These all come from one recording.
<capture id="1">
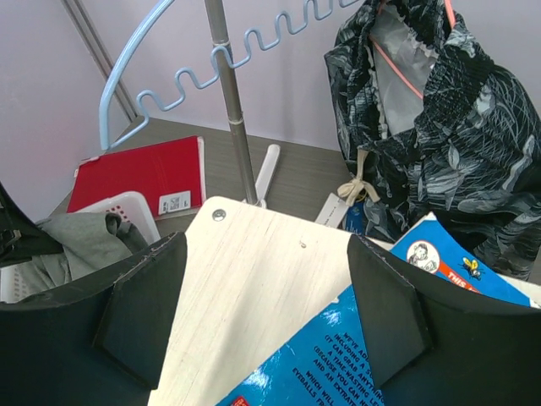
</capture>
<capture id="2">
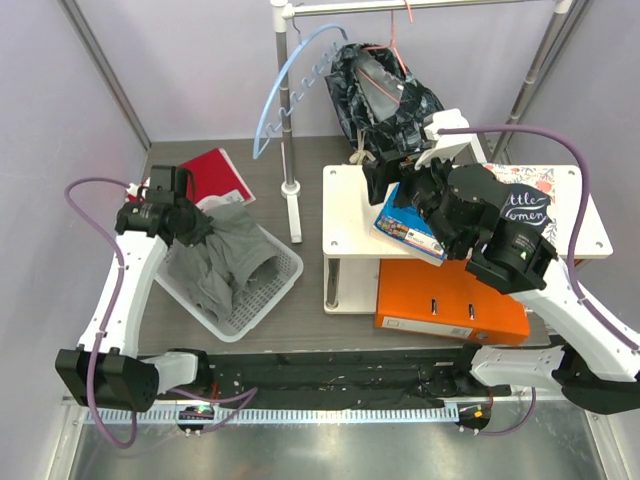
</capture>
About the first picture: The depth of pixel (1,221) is 0.37 m.
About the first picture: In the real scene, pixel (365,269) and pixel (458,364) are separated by 0.06 m, point to point.
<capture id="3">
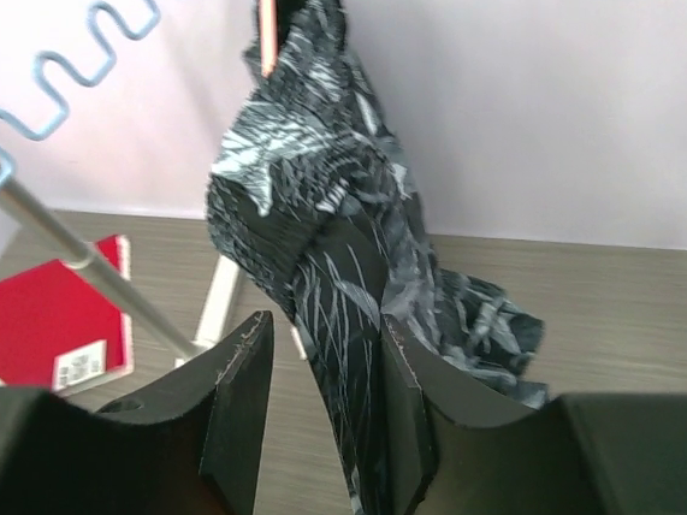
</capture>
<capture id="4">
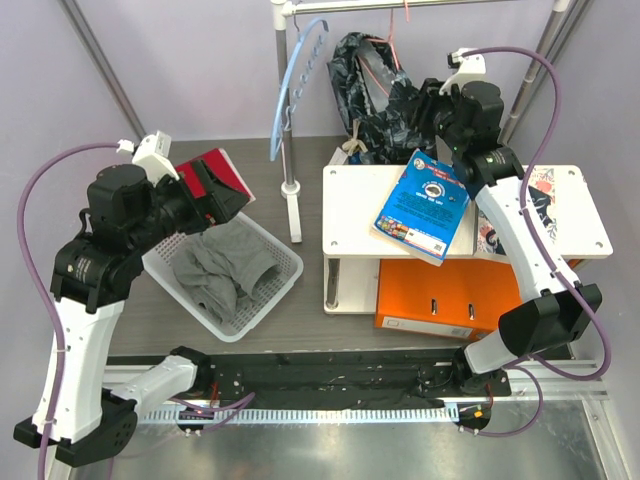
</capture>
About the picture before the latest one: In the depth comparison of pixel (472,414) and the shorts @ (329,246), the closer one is pixel (472,414).
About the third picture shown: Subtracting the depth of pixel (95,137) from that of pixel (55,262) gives 0.10 m.
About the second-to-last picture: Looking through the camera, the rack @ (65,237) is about 0.35 m away.
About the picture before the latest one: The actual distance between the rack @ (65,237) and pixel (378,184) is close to 0.30 m.
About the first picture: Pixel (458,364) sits 0.06 m from the camera.
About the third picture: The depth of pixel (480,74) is 0.42 m.
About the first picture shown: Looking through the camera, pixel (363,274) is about 0.13 m away.
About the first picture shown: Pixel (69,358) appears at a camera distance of 0.07 m.
